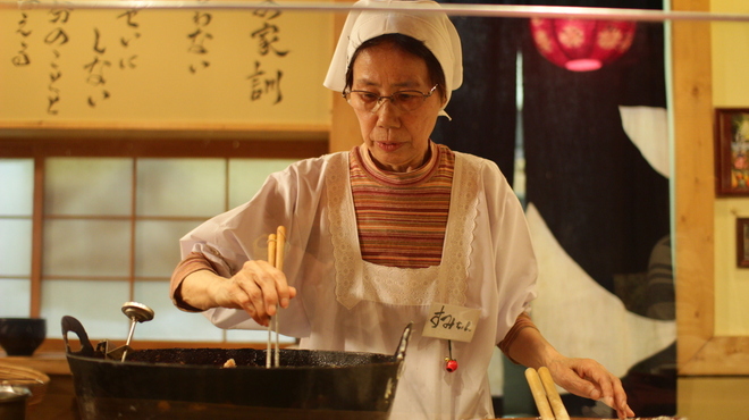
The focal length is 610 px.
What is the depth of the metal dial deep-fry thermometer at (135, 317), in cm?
94.1
